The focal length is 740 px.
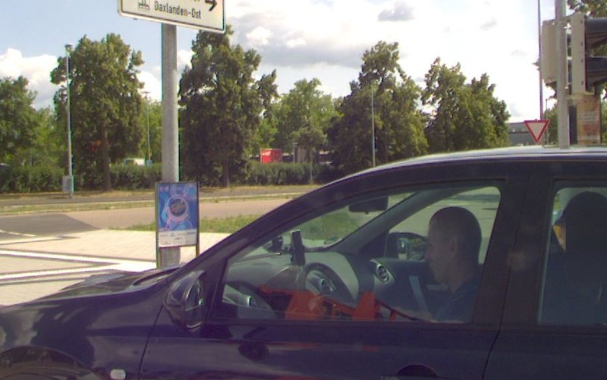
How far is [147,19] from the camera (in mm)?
9771

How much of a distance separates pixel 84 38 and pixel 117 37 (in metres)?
2.05

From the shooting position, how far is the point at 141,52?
1855 inches

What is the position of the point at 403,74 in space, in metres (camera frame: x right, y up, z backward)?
(9.07, 10.32, -68.43)

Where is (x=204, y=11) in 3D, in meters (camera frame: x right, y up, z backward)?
(-1.45, 2.48, -10.55)

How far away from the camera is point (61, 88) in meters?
46.3

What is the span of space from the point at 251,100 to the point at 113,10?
139 feet

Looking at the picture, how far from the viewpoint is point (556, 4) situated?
761 cm

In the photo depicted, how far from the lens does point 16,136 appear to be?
46.5 metres

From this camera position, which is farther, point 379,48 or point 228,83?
point 379,48

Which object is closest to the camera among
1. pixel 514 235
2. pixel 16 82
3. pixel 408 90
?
pixel 514 235

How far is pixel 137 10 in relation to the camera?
9.61 metres

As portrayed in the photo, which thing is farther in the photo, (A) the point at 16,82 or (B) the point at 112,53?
(A) the point at 16,82

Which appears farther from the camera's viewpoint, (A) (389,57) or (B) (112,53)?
(A) (389,57)

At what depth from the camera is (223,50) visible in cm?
5114

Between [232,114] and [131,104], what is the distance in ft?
26.0

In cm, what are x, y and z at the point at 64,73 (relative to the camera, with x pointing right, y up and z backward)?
(-1517, 710, -4581)

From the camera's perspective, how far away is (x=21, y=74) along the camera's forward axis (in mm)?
47652

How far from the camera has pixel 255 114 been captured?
169 feet

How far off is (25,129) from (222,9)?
133 feet

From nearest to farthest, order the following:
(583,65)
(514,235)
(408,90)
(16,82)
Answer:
1. (514,235)
2. (583,65)
3. (16,82)
4. (408,90)

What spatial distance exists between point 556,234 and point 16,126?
48.5 meters

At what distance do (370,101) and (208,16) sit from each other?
58.6 meters
